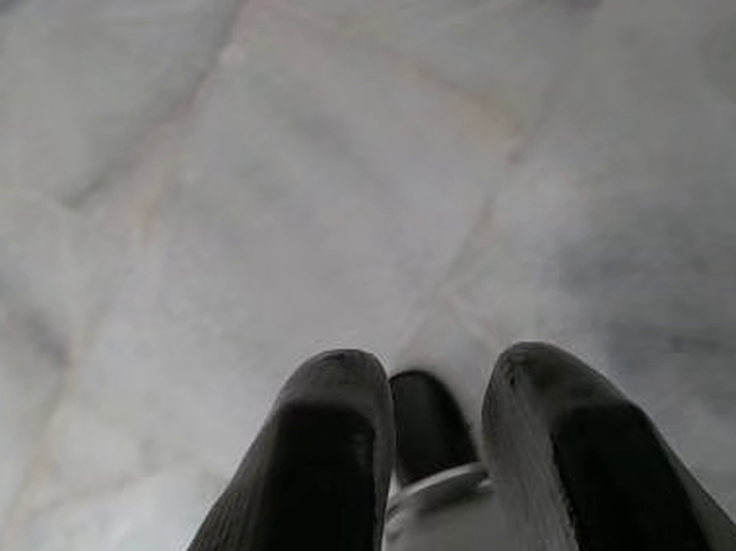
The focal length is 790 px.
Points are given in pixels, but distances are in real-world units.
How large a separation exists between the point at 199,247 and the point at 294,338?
0.374ft

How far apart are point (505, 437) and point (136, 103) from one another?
26.56 inches

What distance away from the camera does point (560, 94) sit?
0.658 meters

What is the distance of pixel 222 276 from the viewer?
681 mm

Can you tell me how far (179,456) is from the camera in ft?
2.205

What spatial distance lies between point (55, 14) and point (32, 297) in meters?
0.253

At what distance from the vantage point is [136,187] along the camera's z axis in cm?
69.9

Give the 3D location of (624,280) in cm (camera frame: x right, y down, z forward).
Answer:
(20.5, 0.4, 63.7)

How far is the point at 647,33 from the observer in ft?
2.144

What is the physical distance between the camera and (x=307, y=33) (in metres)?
0.690

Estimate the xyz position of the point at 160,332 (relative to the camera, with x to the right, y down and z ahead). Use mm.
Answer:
(-177, 49, 684)

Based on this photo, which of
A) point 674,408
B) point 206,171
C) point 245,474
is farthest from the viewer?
point 206,171

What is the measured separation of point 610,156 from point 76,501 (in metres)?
0.534

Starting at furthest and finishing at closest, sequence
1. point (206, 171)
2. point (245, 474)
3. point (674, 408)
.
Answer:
point (206, 171) → point (674, 408) → point (245, 474)

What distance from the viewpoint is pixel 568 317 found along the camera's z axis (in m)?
0.641

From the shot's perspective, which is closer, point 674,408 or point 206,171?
point 674,408

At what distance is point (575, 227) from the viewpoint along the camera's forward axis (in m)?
0.646

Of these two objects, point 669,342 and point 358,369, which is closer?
point 358,369

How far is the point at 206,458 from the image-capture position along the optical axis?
0.668 m

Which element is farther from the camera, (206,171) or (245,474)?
(206,171)

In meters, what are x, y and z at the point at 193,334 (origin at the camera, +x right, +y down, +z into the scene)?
(-0.148, 0.051, 0.680)

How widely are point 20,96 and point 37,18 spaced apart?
0.071 m

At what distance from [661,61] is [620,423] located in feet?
2.108
